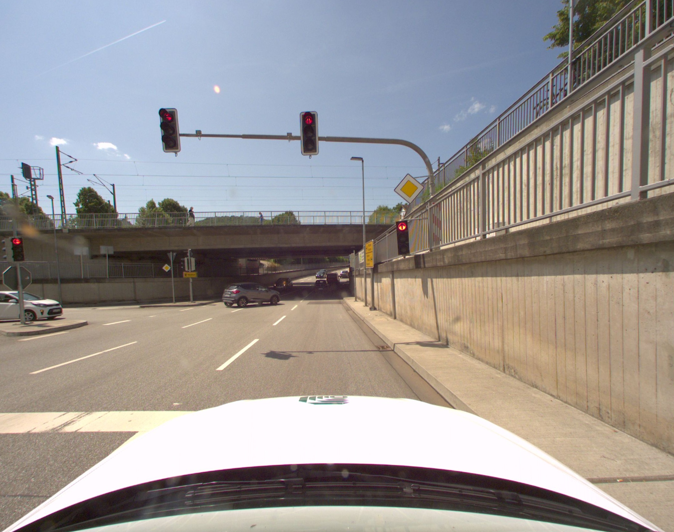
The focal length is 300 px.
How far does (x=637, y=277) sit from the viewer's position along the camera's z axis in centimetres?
261

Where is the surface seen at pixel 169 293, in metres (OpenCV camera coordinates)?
(-16.12, 2.65, 27.42)

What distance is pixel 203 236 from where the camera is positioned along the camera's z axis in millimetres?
27292

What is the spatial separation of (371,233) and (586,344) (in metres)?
28.0

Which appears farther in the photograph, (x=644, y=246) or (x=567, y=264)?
(x=567, y=264)

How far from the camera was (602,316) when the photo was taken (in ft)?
9.60

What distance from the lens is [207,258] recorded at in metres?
37.2

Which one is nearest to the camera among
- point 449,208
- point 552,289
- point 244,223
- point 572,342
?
point 572,342

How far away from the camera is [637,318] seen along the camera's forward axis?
261 cm

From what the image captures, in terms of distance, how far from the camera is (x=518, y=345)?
13.6 ft

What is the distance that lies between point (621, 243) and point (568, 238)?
1.69 feet

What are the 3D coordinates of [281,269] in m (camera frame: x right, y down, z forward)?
(-11.39, 0.81, 59.47)

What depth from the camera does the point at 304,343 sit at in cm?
748

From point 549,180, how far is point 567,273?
1164 millimetres

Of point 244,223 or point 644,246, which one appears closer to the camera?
point 644,246

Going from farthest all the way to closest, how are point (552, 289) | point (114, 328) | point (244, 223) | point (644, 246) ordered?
1. point (244, 223)
2. point (114, 328)
3. point (552, 289)
4. point (644, 246)

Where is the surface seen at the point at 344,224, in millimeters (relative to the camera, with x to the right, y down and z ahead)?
(595, -4165, 30923)

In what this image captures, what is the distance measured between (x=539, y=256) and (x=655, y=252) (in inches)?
48.7

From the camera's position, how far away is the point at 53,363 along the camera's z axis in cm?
543

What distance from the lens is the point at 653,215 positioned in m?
2.38

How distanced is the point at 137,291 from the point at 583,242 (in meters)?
29.9

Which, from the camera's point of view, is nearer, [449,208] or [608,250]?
[608,250]

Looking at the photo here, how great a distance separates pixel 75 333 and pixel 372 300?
38.5ft
